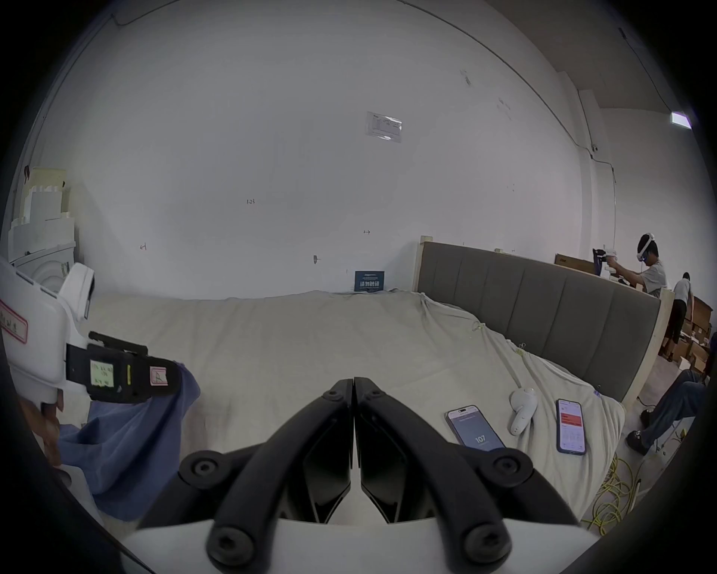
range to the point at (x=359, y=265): 46.0 inches
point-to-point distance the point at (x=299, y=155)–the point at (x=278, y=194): 8.9 inches
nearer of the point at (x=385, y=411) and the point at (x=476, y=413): the point at (x=385, y=411)
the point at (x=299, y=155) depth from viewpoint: 35.6 inches
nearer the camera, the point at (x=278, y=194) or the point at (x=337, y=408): the point at (x=337, y=408)
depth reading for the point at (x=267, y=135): 32.1 inches
